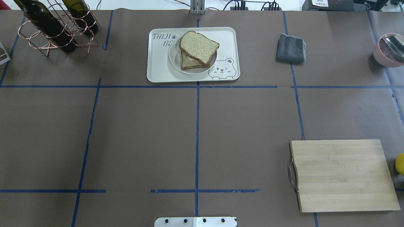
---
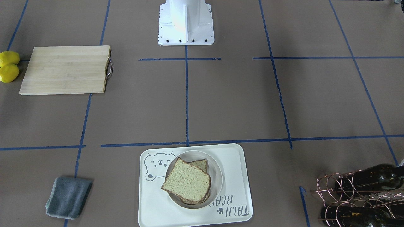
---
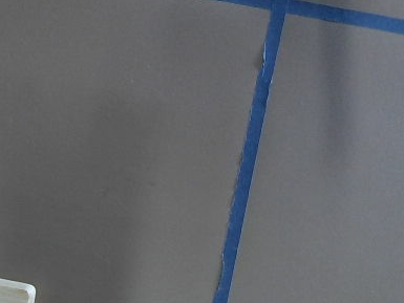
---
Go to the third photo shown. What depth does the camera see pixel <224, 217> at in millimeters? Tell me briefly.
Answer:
From the lens, pixel <224, 217> is about 337 millimeters away.
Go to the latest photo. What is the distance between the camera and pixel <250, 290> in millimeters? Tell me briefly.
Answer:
Measured from the camera, pixel <250, 290> is 336 millimeters away.
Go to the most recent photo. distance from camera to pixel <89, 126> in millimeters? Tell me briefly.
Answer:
Pixel <89, 126> is at a depth of 335 millimeters.
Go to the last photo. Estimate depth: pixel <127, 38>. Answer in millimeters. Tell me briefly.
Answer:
The distance from the camera to pixel <127, 38> is 340 millimeters.
